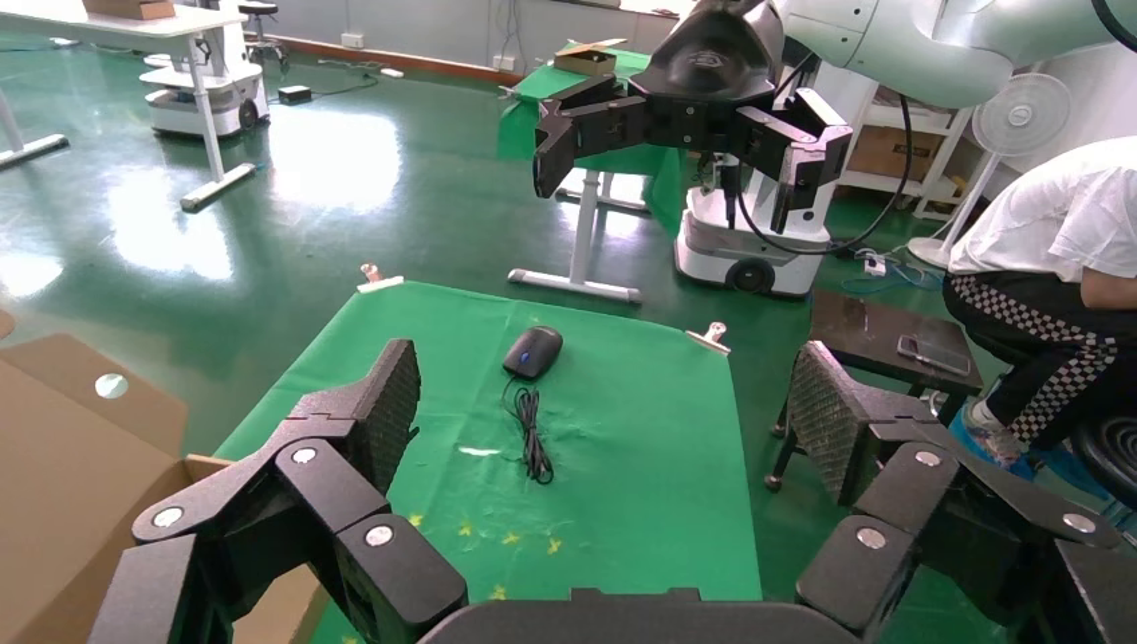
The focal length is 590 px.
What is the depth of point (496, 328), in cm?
88.2
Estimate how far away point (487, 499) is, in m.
0.622
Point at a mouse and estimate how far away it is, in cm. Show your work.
Position in the image: (532, 352)
Endpoints: (517, 338), (550, 366)
Size in pixels = √((550 - 517)² + (366 - 338)²) = 43 px
Physical size ≈ 6.3 cm
Distance from the camera = focal length · physical size / size in pixels = 590 · 6.3 / 43 = 86.4 cm
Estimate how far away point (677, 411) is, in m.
0.761
